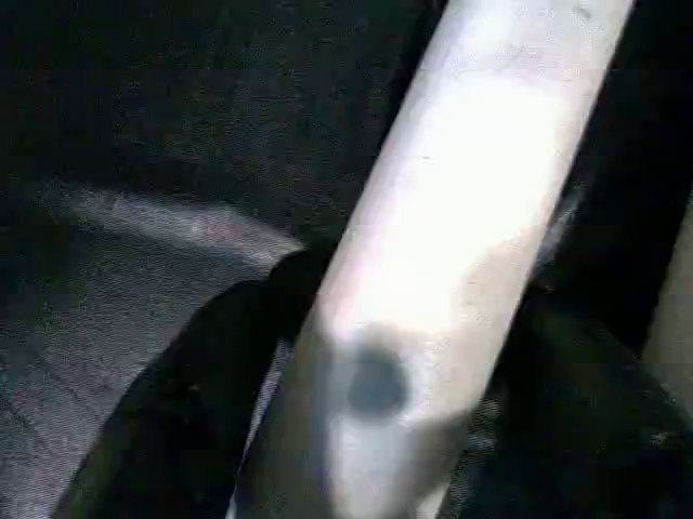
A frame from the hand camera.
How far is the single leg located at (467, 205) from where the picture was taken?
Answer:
0.071 meters.
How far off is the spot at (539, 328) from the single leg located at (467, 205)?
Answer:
0.029 meters.
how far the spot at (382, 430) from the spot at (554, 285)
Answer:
0.060 meters.
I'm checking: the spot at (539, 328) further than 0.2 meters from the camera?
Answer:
No.
